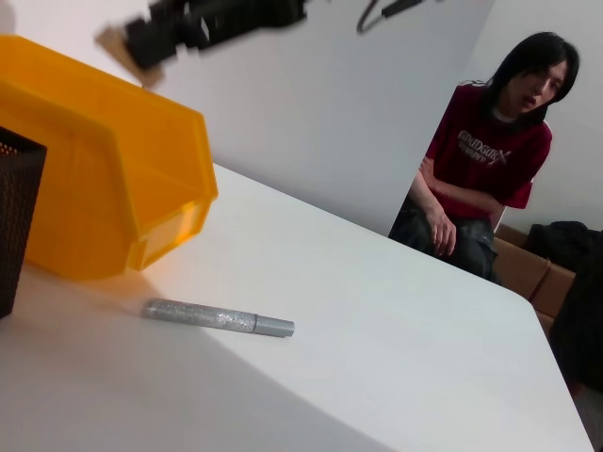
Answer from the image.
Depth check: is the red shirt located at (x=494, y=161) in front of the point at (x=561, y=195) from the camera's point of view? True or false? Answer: true
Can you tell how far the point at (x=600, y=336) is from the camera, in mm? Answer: 1179 mm
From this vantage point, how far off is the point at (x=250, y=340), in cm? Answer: 42.1 cm
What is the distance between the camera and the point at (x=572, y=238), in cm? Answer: 265.0 cm
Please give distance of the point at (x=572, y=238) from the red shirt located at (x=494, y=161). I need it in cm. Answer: 111.0 cm
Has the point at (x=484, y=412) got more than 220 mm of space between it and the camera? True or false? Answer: true
